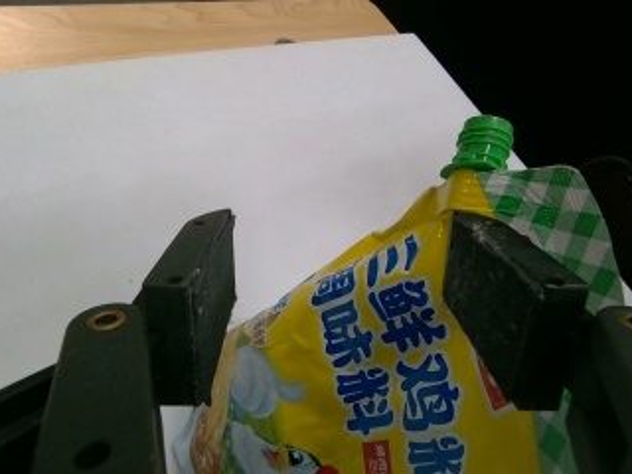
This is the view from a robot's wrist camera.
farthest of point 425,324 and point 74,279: point 74,279
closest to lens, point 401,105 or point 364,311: point 364,311
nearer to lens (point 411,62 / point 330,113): point 330,113
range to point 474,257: 9.0 centimetres
